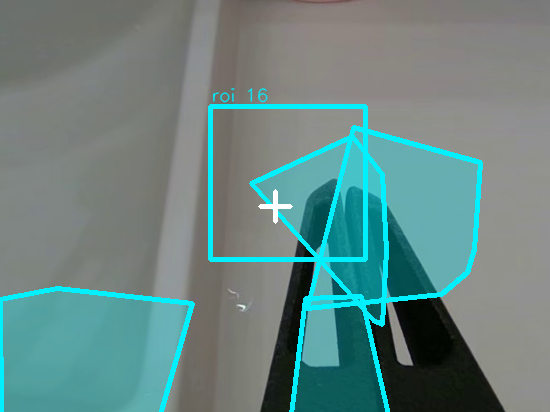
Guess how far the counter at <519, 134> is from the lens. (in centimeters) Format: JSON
{"result_cm": 32.7}
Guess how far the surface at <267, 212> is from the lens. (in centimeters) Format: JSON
{"result_cm": 30.9}
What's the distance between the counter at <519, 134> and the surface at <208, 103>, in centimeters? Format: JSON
{"result_cm": 19.6}
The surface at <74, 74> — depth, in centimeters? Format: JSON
{"result_cm": 41.5}
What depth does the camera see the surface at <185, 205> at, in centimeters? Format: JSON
{"result_cm": 25.0}
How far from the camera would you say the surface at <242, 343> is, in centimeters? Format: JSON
{"result_cm": 26.8}
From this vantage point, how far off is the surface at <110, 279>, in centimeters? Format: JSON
{"result_cm": 31.6}
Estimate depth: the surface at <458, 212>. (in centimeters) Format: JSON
{"result_cm": 30.0}
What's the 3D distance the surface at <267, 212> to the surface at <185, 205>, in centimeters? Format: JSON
{"result_cm": 7.0}
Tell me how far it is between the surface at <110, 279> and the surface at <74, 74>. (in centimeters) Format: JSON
{"result_cm": 18.4}
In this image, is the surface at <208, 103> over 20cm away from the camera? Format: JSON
{"result": true}
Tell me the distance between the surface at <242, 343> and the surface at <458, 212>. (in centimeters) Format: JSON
{"result_cm": 14.4}
